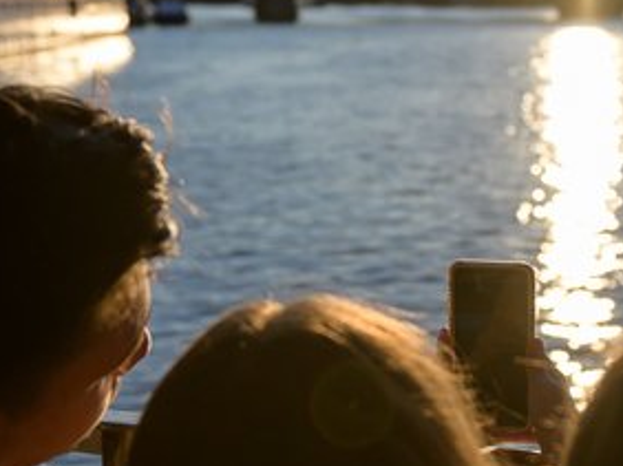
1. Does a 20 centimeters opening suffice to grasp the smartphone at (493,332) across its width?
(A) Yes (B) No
(A) Yes
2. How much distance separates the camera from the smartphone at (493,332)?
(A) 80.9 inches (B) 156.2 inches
(A) 80.9 inches
